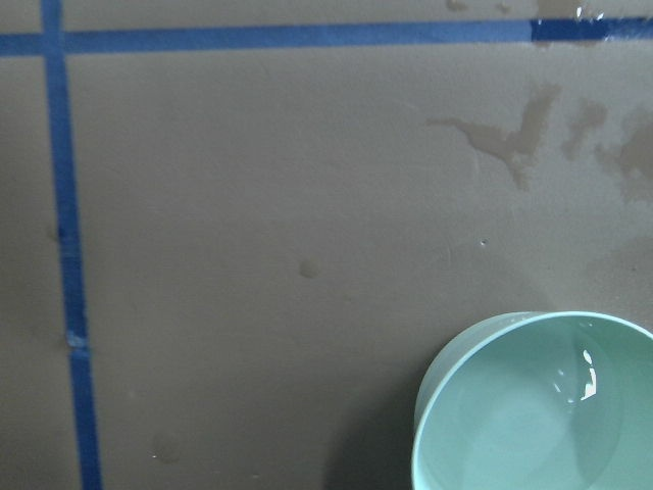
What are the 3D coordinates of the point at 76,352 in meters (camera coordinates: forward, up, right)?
(0.214, -0.047, -0.113)

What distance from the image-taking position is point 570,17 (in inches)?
8.38

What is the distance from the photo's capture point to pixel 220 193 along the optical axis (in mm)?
211

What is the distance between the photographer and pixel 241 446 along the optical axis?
22.2 centimetres

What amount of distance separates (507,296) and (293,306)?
0.100 m

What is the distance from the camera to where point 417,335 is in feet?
0.729

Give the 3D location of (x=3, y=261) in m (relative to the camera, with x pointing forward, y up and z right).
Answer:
(0.208, -0.006, -0.142)

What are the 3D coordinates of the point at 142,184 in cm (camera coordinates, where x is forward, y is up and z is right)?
(20.9, 2.8, -8.1)

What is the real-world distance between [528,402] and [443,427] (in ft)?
0.138

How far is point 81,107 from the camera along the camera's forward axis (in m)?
0.204

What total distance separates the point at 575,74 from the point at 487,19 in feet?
0.157

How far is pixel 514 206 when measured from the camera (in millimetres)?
219

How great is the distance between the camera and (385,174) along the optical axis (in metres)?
0.215

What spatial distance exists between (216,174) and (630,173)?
0.625 feet

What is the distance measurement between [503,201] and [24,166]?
0.213 meters

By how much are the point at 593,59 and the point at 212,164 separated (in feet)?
0.586

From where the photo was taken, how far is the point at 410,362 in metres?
0.223

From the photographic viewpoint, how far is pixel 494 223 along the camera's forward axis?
0.219 m
